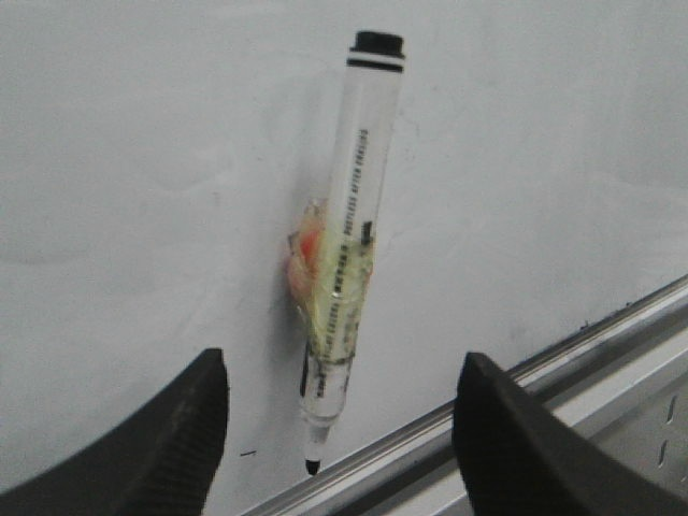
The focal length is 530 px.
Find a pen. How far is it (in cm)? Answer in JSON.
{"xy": [376, 58], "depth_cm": 13.2}
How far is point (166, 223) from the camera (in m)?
0.143
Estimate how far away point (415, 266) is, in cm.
19.4
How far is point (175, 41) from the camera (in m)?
0.131
